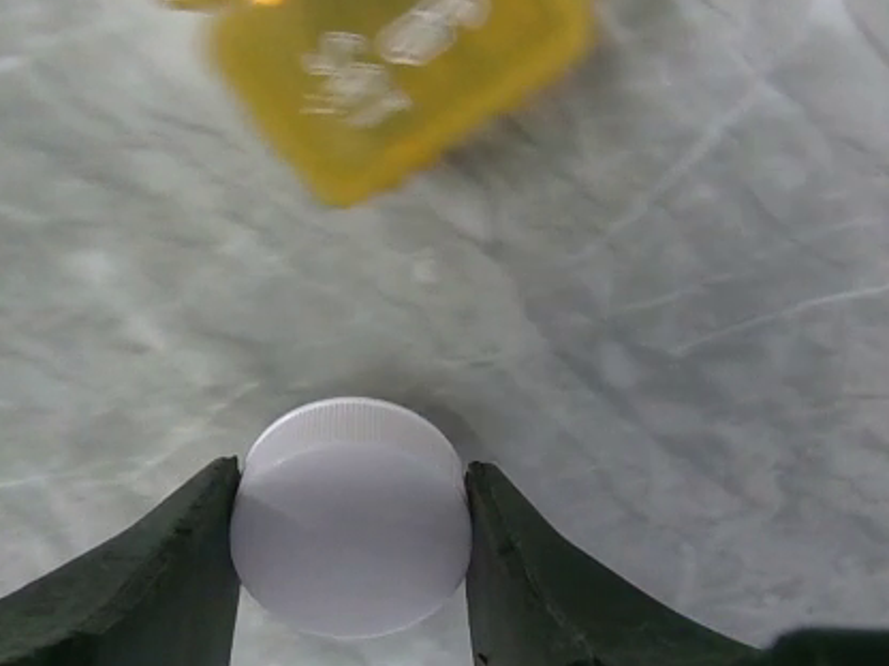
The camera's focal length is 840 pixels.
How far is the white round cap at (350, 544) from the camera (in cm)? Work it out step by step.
Real size ≈ 4.0 cm
Edge pixels: (350, 400), (350, 637)
Size in the image = 637 - 400 = 237 px
Depth = focal length · real size / size in the image = 840 · 4.0 / 237 = 14.2 cm
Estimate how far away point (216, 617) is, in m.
0.128
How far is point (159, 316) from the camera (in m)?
0.148
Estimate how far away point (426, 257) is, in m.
0.135
